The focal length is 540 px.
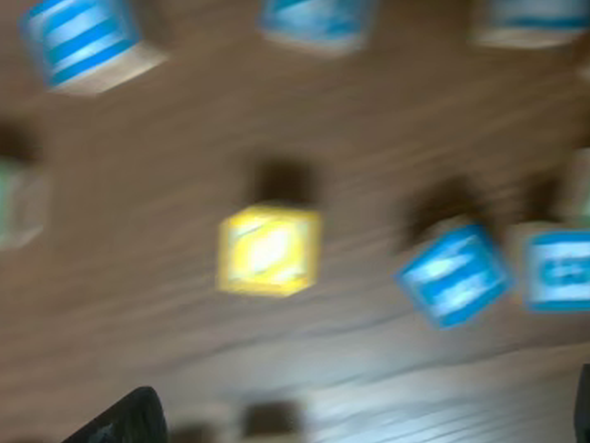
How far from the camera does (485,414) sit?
9.24 inches

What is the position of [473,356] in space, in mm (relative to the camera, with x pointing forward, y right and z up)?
(233, 80, -61)

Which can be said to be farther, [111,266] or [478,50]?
[111,266]

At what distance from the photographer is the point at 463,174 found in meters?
0.22

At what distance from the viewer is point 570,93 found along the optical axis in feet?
0.70

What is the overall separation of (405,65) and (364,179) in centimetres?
5.1

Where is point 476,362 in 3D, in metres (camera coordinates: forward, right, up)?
(0.233, 0.082, -0.064)

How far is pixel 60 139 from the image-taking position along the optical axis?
25.3 cm

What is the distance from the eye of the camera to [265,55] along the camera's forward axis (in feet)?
0.77

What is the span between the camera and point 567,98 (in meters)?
0.21

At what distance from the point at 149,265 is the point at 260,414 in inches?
3.38

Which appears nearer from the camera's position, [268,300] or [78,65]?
[78,65]

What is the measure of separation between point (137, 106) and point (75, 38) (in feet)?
0.13

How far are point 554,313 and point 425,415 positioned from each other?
74 mm

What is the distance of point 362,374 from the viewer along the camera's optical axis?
0.24m

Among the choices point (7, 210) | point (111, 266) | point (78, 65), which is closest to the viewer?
point (78, 65)

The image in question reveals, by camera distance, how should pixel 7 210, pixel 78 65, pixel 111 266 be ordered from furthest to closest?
pixel 111 266 > pixel 7 210 > pixel 78 65

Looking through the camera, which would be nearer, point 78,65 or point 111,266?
point 78,65

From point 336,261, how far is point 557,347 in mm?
106

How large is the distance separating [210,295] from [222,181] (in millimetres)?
52

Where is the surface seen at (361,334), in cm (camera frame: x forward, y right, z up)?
(24.0, 3.0, -5.1)

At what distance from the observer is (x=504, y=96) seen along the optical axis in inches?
8.59

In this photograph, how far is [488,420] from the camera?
0.771 ft
